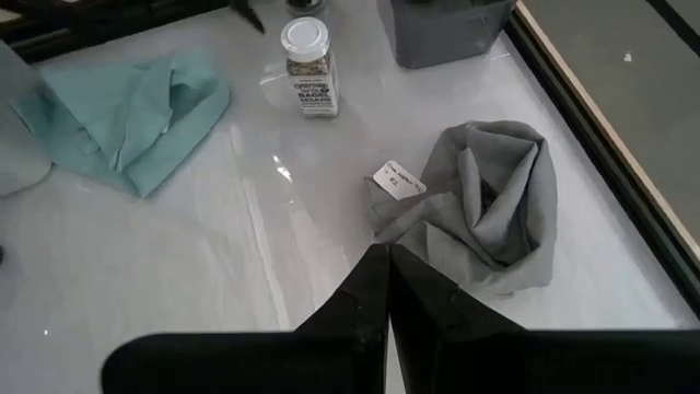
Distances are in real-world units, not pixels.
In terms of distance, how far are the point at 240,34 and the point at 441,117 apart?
29.8cm

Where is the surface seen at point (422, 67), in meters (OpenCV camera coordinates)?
(0.082, -0.161, 0.436)

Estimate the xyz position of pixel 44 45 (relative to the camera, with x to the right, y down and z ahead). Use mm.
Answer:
(-416, -203, 465)

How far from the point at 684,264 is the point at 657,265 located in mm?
18

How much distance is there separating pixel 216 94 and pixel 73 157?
0.19m

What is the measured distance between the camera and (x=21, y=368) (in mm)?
337

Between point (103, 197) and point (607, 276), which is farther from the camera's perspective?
point (103, 197)

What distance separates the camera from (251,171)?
402 millimetres

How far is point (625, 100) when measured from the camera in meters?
1.42

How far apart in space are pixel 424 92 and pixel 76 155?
16.69 inches

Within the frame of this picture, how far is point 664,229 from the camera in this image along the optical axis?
1.095ft

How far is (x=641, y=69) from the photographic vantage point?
1.47 metres

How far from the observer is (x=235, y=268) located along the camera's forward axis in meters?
0.36

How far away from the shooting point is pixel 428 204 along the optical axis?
1.052 ft

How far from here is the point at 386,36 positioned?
0.46 metres

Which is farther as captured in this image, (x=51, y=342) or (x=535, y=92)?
(x=535, y=92)

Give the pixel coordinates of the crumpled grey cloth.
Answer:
[488, 203]

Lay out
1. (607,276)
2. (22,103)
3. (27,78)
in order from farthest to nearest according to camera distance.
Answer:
(27,78) → (22,103) → (607,276)
